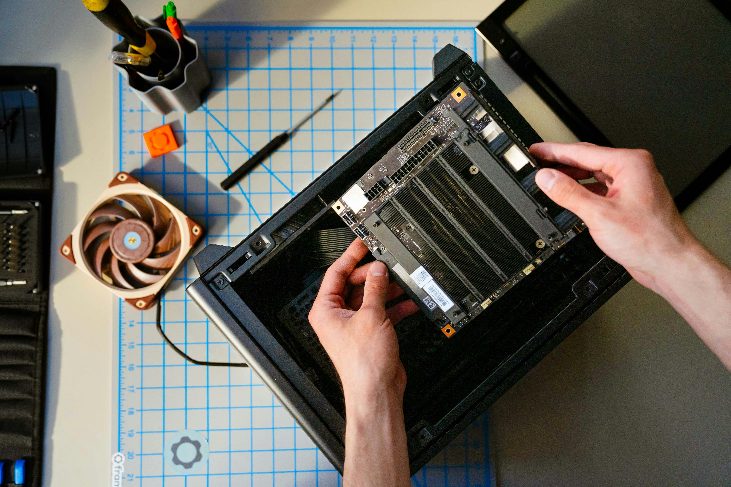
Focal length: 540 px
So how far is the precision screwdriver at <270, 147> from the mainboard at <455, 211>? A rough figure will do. approximately 28 cm
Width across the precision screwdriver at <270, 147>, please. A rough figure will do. approximately 1 cm
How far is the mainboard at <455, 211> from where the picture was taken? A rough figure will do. approximately 48 cm
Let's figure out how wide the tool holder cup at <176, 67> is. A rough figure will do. approximately 9 cm
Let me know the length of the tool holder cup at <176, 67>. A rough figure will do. approximately 12 cm
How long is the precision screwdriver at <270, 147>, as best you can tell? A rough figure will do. approximately 19 cm
